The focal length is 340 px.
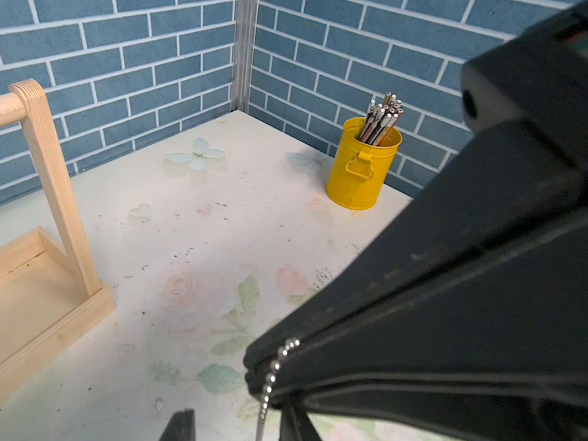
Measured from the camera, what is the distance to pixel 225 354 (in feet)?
1.204

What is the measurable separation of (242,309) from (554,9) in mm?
524

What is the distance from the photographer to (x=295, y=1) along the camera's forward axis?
65.8 cm

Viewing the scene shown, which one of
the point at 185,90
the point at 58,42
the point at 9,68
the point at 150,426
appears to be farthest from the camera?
the point at 185,90

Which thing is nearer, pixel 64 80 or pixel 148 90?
pixel 64 80

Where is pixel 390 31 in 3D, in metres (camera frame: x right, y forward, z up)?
(0.152, 0.596, 0.292)

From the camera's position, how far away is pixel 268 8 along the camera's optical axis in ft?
2.270

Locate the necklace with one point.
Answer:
(268,387)

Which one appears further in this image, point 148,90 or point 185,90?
point 185,90

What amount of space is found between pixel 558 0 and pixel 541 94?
0.543 metres

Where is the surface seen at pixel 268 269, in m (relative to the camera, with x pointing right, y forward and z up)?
(-0.040, 0.468, -0.065)

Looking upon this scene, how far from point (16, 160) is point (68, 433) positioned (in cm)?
41.2

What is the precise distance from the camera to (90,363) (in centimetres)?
32.5

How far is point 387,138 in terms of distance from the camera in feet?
1.934

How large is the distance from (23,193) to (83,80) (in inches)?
8.02

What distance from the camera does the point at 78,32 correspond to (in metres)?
0.466

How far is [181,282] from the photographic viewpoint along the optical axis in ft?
1.381

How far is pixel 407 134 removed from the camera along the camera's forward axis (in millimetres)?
651
